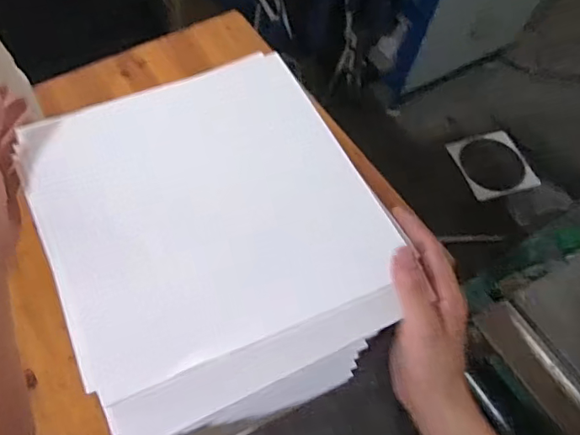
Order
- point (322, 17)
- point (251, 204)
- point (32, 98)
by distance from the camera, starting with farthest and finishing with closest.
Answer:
1. point (322, 17)
2. point (32, 98)
3. point (251, 204)

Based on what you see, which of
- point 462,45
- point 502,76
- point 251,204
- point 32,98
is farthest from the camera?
point 502,76

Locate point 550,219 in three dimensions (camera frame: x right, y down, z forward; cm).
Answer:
(82.8, 0.7, 171.2)

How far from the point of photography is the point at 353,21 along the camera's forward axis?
1.65m

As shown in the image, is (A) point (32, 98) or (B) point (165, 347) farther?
(A) point (32, 98)

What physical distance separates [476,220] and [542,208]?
20.8 cm

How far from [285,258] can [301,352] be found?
0.08m

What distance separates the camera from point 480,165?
187.7 centimetres

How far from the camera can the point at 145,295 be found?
0.39m

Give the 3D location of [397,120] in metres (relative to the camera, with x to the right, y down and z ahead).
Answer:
(0.395, -0.361, 1.939)

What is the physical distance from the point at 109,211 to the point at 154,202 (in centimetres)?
4.1

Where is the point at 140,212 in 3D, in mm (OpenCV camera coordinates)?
(-130, -4, 424)

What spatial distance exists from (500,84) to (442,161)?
0.48 m

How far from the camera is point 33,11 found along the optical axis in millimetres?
1570

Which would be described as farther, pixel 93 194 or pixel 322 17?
pixel 322 17

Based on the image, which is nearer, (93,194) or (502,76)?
(93,194)

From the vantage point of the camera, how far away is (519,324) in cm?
68.4

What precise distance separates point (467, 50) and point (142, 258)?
173.7cm

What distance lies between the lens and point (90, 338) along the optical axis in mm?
354

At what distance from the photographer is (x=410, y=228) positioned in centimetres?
42.8

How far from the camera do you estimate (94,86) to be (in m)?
1.02

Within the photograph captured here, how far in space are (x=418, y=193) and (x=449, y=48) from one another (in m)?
0.52

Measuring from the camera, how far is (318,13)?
5.368ft
